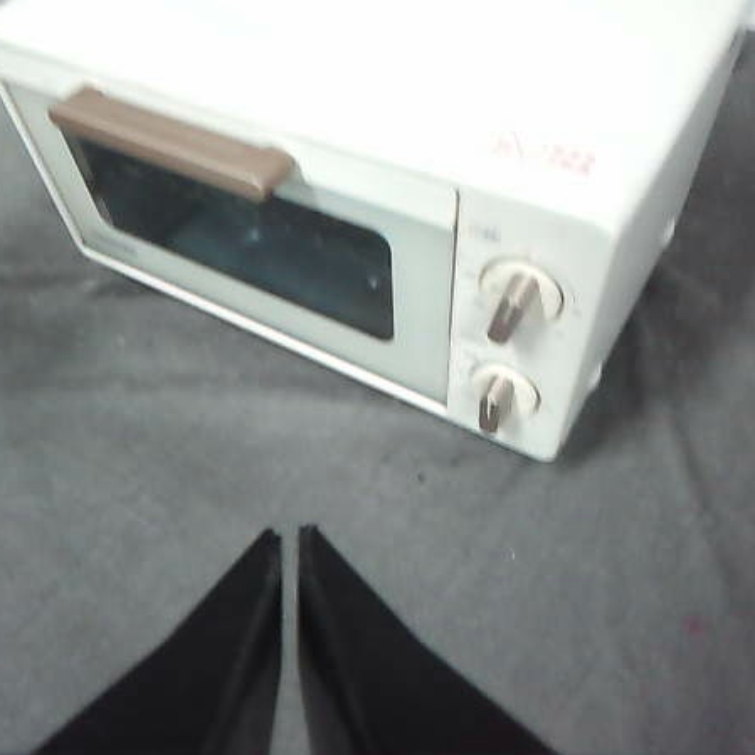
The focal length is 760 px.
Question: How much is the width of the brown handle at (248, 170)?
Answer: The physical width of the brown handle at (248, 170) comes out to 2.5 cm.

Question: Can you tell how far the brown handle at (248, 170) is from the camera?
Answer: The brown handle at (248, 170) sits 34.7 cm from the camera.

